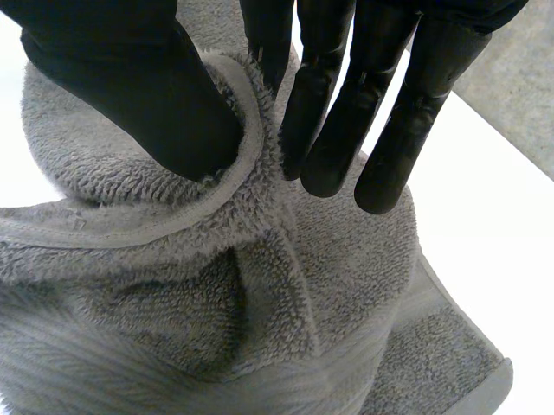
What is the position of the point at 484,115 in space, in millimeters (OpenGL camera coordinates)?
(374, 159, -600)

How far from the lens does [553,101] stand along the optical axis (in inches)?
20.78

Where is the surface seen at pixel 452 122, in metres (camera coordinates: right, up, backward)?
(0.290, 0.134, -0.550)

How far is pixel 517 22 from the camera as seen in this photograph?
1.761ft

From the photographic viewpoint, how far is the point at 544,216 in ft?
1.533

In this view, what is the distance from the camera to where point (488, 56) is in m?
0.574

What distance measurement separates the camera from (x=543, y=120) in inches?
21.37

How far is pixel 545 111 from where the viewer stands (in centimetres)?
53.8

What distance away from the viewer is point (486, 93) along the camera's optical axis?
23.22 inches

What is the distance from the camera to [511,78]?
560 millimetres

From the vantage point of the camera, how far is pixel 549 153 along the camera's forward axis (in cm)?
54.7

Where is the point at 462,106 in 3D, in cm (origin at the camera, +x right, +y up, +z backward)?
(33.0, 17.1, -59.1)
